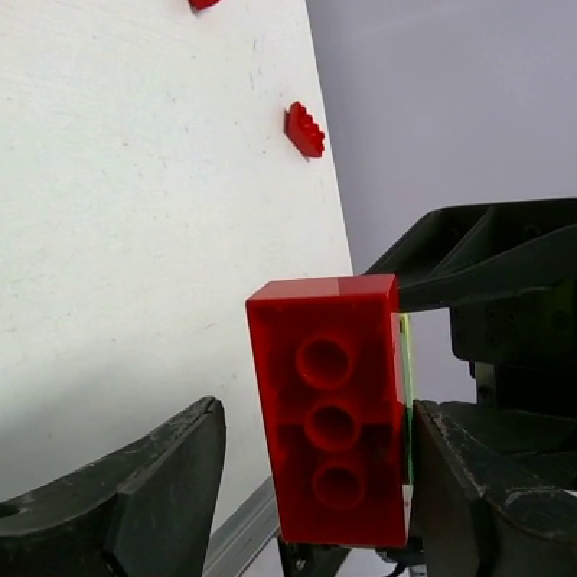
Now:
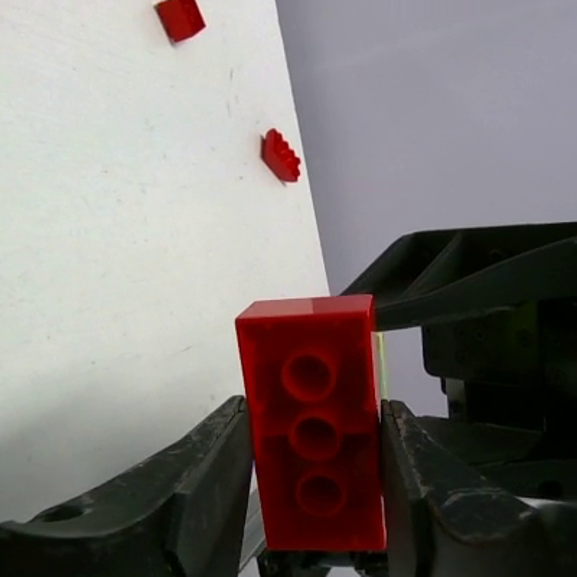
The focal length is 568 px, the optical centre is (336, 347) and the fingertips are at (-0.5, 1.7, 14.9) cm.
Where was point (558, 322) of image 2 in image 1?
out of view
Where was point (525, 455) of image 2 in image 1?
[560, 444]
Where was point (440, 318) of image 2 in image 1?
[470, 298]
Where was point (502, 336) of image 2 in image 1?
[536, 318]
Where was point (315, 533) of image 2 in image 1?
[332, 526]
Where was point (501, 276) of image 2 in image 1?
[537, 253]
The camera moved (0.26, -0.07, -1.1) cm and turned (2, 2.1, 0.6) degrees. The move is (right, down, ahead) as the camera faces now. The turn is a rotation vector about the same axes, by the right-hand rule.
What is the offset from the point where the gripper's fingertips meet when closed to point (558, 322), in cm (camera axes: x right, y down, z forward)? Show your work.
In image 1: out of view, so can't triangulate
Depth: about 20.3 cm
Right of the camera = (x - centre x) * depth / focal length = (558 - 336) * 20.3 / 568 = 7.9 cm
Down from the camera = (y - centre y) * depth / focal length = (322 - 347) * 20.3 / 568 = -0.9 cm
From the fingertips = (right, down, depth) - fingertips = (7.9, -0.9, 20.3) - (-0.5, 1.7, 14.9) = (8.4, -2.6, 5.4) cm
Would closing now pinch that exact spot? no
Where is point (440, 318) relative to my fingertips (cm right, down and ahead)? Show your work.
In image 1: (470, 298)
Lens distortion: small
With the camera's turn undone = (470, 298) rotated by (-2, -2.1, -0.6) degrees = (447, 317)
Parallax in x = 447 - 440 = 7 px, too small to triangulate
Depth: about 17.5 cm
Right of the camera = (x - centre x) * depth / focal length = (440 - 336) * 17.5 / 568 = 3.2 cm
Down from the camera = (y - centre y) * depth / focal length = (318 - 347) * 17.5 / 568 = -0.9 cm
From the fingertips = (right, down, depth) - fingertips = (3.2, -0.9, 17.5) - (-0.5, 1.7, 14.9) = (3.7, -2.6, 2.6) cm
Would closing now pinch that exact spot? no
